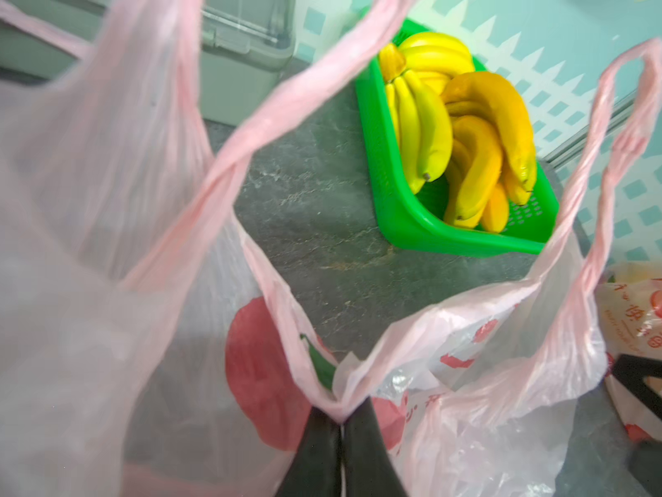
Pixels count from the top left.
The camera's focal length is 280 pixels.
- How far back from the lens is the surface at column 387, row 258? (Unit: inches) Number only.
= 13.4
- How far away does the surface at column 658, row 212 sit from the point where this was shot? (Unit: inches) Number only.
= 20.5
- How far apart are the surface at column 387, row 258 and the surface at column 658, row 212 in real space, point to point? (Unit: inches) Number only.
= 23.9
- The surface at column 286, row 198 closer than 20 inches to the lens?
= Yes.
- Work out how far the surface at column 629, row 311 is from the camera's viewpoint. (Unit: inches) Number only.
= 14.8
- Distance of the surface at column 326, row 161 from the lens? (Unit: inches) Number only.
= 14.5
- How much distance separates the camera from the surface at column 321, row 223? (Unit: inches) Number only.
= 12.7
